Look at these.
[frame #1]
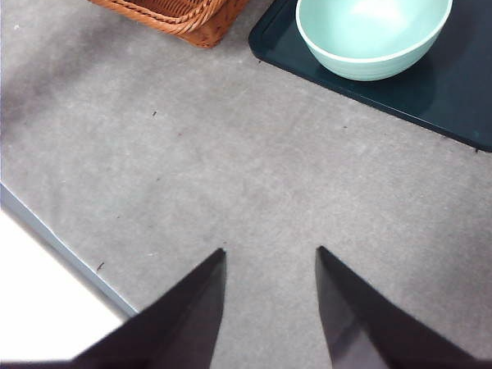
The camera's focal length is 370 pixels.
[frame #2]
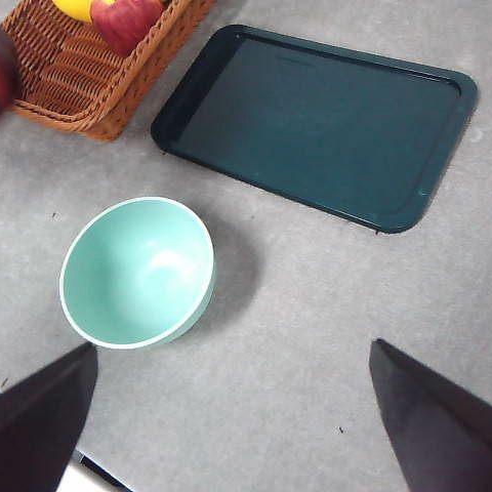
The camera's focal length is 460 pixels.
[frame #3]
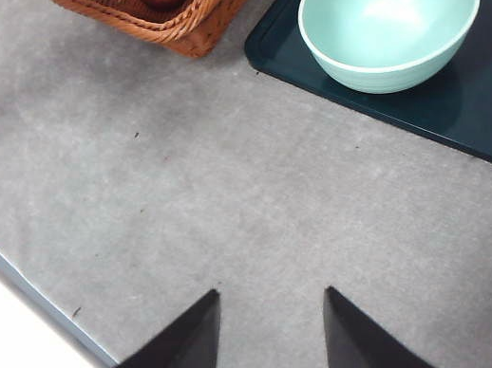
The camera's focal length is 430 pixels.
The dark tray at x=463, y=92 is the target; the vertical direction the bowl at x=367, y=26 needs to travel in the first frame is down.
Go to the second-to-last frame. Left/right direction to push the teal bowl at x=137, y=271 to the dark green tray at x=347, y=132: right.
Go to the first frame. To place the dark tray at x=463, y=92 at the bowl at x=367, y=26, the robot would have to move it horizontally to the left in the image.
